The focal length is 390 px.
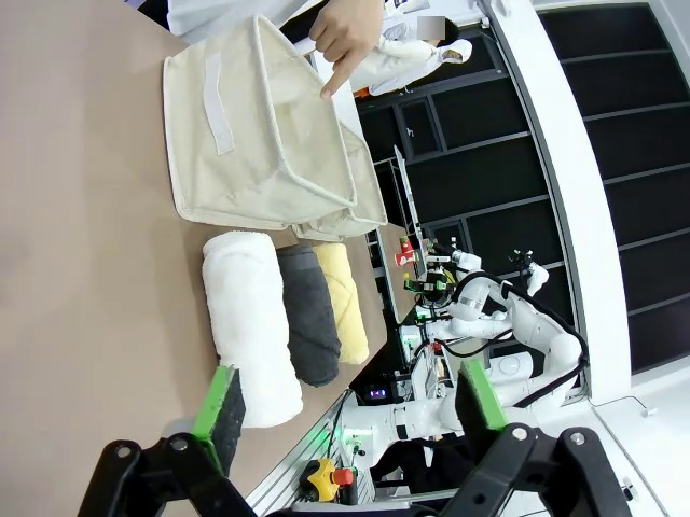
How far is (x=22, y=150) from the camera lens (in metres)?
0.214

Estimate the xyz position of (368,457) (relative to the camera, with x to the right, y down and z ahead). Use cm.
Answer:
(6.8, 55.0, 102.4)

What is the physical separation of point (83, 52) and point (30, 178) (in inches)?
5.97

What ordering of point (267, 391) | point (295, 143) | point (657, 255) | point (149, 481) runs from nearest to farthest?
point (149, 481)
point (267, 391)
point (295, 143)
point (657, 255)

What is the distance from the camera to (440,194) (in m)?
3.990

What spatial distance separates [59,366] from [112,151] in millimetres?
203

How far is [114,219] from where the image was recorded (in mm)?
307

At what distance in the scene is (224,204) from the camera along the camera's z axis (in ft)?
1.333

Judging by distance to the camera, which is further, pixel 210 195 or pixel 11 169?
pixel 210 195

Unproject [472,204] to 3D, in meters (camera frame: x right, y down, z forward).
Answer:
(1.346, -0.634, 3.918)

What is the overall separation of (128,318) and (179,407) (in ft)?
0.325

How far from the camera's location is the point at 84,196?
0.902 ft

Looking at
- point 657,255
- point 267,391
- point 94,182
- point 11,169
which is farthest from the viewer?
point 657,255

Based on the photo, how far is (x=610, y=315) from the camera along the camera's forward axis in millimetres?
3388

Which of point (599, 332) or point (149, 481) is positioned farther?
point (599, 332)

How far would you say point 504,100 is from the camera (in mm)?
3629

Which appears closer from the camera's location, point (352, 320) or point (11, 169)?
point (11, 169)

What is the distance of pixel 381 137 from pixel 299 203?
150.61 inches

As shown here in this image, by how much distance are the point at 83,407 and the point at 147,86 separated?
340mm

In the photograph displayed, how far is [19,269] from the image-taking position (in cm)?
20.4

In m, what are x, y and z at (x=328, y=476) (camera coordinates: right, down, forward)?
(-0.035, 0.467, 0.775)

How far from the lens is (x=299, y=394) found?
1.373 feet

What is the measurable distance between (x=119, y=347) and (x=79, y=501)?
134mm
